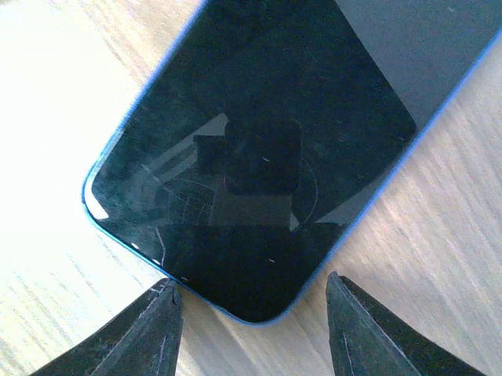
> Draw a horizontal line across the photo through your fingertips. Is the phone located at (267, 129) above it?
Yes.
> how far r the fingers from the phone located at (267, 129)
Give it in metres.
The gap is 0.051 metres.
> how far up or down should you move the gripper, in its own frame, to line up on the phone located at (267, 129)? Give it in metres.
Move the gripper 0.047 metres up.
